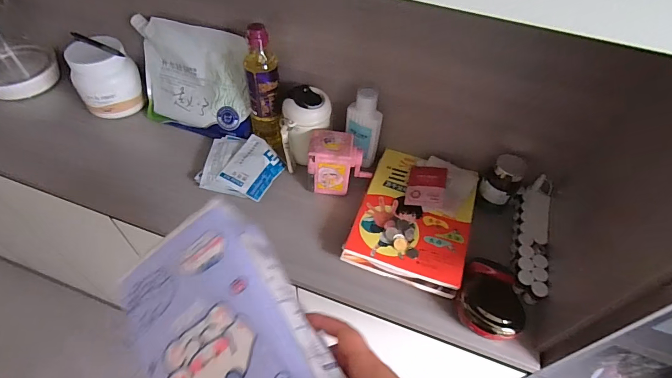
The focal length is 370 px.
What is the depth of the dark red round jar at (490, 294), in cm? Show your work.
Opposite edges: (490, 260), (490, 339)
Real size ≈ 11.0 cm
Size in pixels = 339 - 260 = 79 px
Distance from the camera = focal length × real size / size in pixels = 370 × 11.0 / 79 = 51.5 cm
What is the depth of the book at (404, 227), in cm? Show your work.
Opposite edges: (440, 158), (397, 280)
Real size ≈ 20.7 cm
Size in pixels = √((440 - 397)² + (280 - 158)²) = 129 px
Distance from the camera = focal length × real size / size in pixels = 370 × 20.7 / 129 = 59.4 cm
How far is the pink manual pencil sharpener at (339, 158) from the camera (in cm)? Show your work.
Opposite edges: (339, 131), (339, 195)
Real size ≈ 10.8 cm
Size in pixels = 195 - 131 = 64 px
Distance from the camera = focal length × real size / size in pixels = 370 × 10.8 / 64 = 62.4 cm
